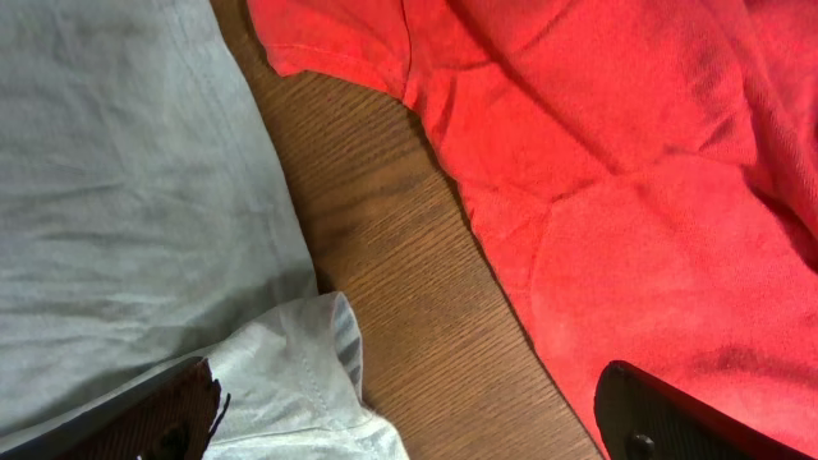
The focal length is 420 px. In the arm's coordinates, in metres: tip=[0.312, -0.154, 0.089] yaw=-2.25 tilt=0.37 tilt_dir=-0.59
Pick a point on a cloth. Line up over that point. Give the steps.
Cloth: pixel (617, 114)
Going straight down, the gripper lands at: (413, 292)
Gap right in the picture ≈ 0.085 m
Gap up in the picture ≈ 0.079 m
Picture right, in the arm's axes = (cos(yaw), sin(yaw)) = (cos(-2.25), sin(-2.25)) = (-0.628, -0.778)
Picture up, in the arm's axes = (-sin(yaw), cos(yaw)) = (0.778, -0.628)
Move = gap right × picture right + gap up × picture up = 0.085 × (-0.628, -0.778) + 0.079 × (0.778, -0.628) = (0.008, -0.116) m
Target = tip + move = (0.312, -0.154) + (0.008, -0.116) = (0.320, -0.270) m
Length of the move = √(0.008² + (-0.116)²) = 0.116 m
Lined up before moving (within 0.02 m)? 0.116 ≥ 0.02, so no
